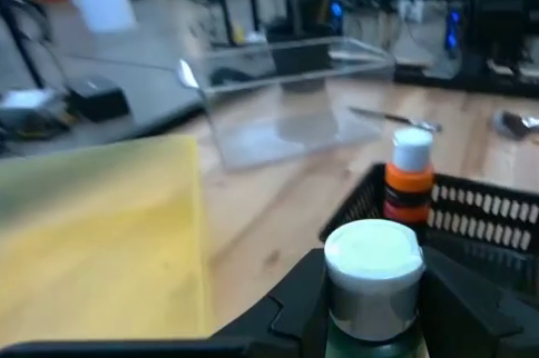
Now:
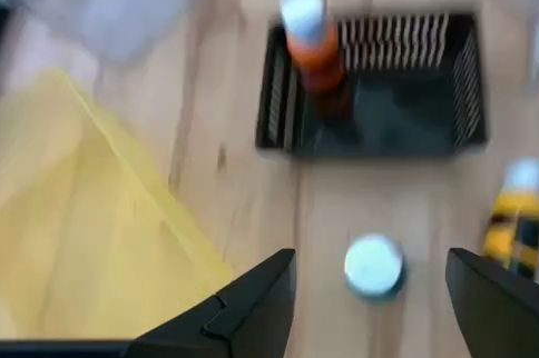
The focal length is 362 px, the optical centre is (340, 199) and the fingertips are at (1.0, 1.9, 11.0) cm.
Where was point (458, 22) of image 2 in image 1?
out of view
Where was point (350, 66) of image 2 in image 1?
[433, 222]
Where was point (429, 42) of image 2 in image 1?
[515, 224]
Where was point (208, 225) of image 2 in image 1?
[224, 304]
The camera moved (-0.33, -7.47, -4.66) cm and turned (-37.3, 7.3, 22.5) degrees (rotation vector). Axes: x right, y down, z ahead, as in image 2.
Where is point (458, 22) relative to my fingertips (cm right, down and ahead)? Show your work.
Match in image 1: out of view, so can't triangulate
Estimated depth ≈ 26.1 cm
Right of the camera = (x - centre x) × depth / focal length = (458 - 340) × 26.1 / 362 = 8.5 cm
Down from the camera = (y - centre y) × depth / focal length = (22 - 199) × 26.1 / 362 = -12.8 cm
Offset = (right, down, depth) - fingertips = (8.5, -12.8, 26.1) - (1.0, 1.9, 11.0) = (7.5, -14.7, 15.1) cm
Between the fingers? no
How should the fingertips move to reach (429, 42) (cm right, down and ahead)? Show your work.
Match in image 1: (515, 224)
Lens distortion: small
Without the rotation = (515, 224) rotated by (37.3, -7.3, -22.5) degrees = (440, -109)
Parallax in y = -109 - 42 = -151 px
Pixels from centre = -109 - 199 = -308 px
Depth = (focal length × move down - pixels from centre × move ahead) / parallax = (362 × (-7.47) - (-308) × (-4.66)) / (-151) = (-2704.14 - 1435.28) / (-151) = -4139.42 / (-151) = 27.4 cm
Right of the camera = (x - centre x) × depth / focal length = (429 - 340) × 27.4 / 362 = 6.7 cm
Down from the camera = (y - centre y) × depth / focal length = (42 - 199) × 27.4 / 362 = -11.9 cm
Offset = (right, down, depth) - fingertips = (6.7, -11.9, 27.4) - (1.0, 1.9, 11.0) = (5.7, -13.8, 16.4) cm
Between the fingers? no
